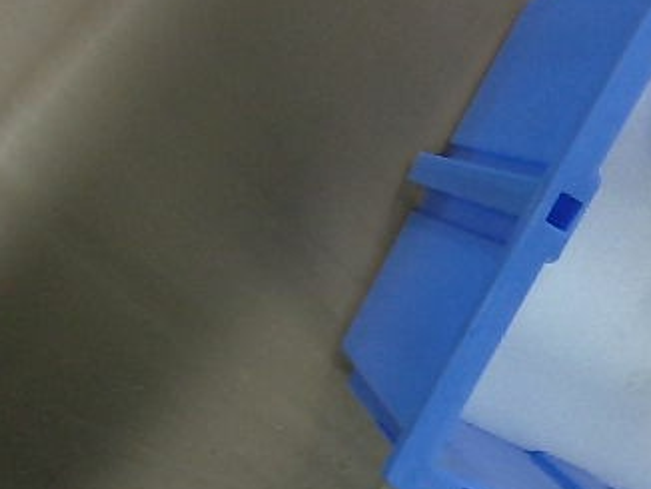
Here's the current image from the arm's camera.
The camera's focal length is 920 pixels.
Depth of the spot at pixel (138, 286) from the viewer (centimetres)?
40.6 cm from the camera.
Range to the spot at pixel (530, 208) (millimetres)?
I'd estimate 296 mm.
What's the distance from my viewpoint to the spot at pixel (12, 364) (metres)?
0.400 m or so.
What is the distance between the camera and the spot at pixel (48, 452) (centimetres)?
40.9 cm.
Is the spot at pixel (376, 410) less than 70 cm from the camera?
Yes.
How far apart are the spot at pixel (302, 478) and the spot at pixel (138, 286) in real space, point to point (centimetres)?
Roughly 12.2 cm in a straight line.
